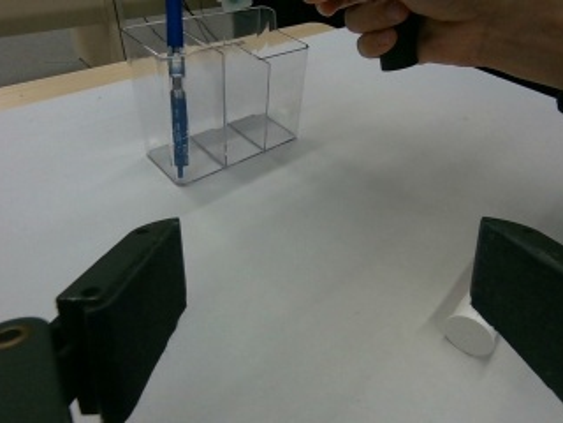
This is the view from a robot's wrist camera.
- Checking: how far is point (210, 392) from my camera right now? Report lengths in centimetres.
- approximately 18.7 cm
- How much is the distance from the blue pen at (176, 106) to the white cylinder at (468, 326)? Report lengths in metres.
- approximately 0.222 m
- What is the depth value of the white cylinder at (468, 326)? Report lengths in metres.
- approximately 0.200 m
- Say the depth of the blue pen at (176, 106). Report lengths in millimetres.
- approximately 256 mm
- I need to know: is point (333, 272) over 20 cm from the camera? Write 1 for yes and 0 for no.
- 1
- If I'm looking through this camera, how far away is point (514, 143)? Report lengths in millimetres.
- approximately 387 mm
